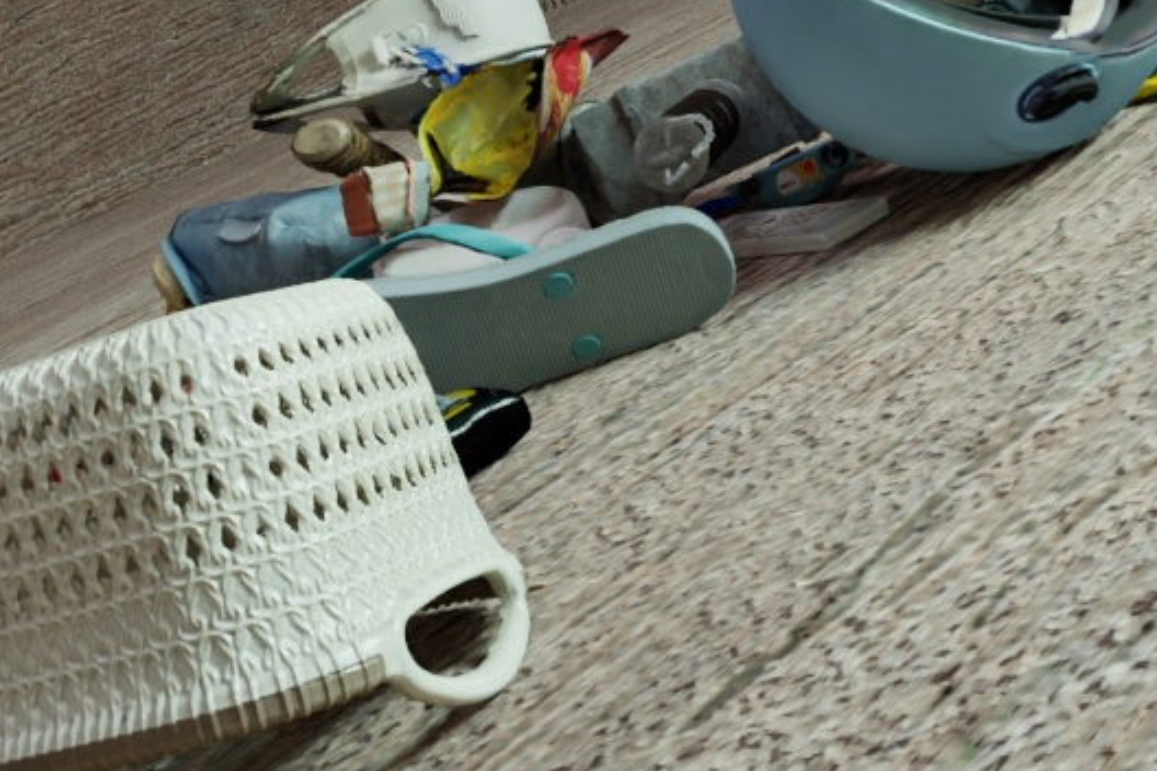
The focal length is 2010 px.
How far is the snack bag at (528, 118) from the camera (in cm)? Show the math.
Opposite edges: (432, 198), (625, 34)
Real size ≈ 15.2 cm
Size in the image = √((625 - 432)² + (198 - 34)²) = 253 px
Depth = focal length · real size / size in the image = 2010 · 15.2 / 253 = 120.8 cm
